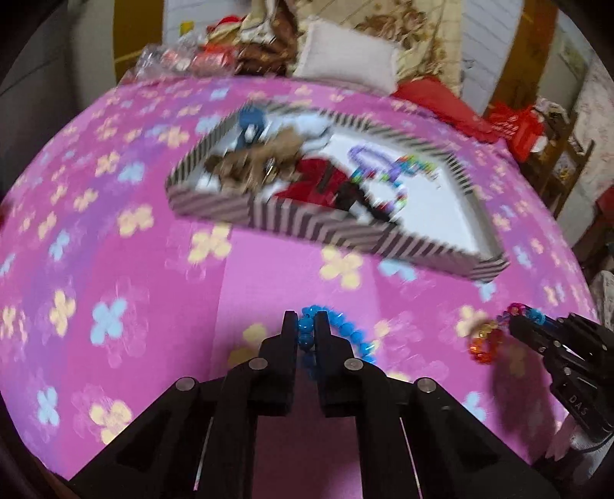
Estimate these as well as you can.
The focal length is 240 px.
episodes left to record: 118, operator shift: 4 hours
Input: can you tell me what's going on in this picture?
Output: a black gripper is reaching toward a blue beaded loop on a purple flowered tablecloth, with a striped-sided box of small items behind it and another gripper holding colorful beads on the right.
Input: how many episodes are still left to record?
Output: there are 118 episodes left to record.
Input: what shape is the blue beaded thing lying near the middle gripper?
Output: it's a rounded loop, like a bracelet.
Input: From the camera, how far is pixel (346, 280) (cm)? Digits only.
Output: 18.1
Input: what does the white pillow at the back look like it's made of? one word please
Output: fabric
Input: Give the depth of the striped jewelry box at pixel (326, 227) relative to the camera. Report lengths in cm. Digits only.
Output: 17.5
